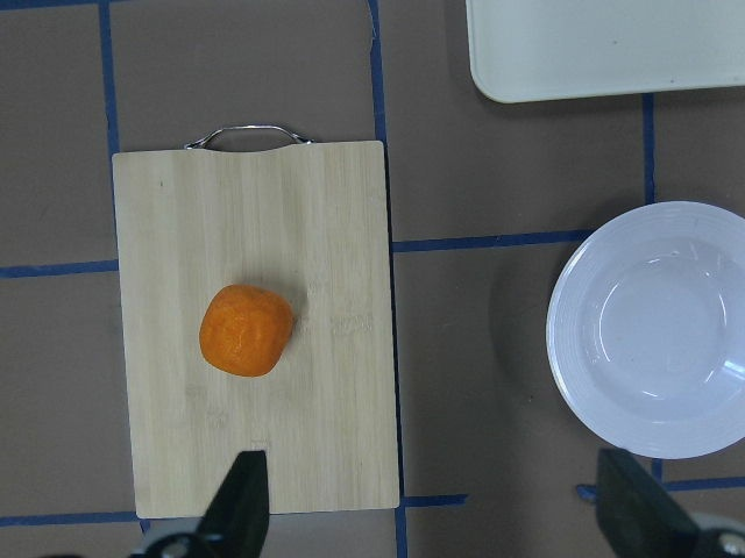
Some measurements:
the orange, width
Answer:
7.1 centimeters
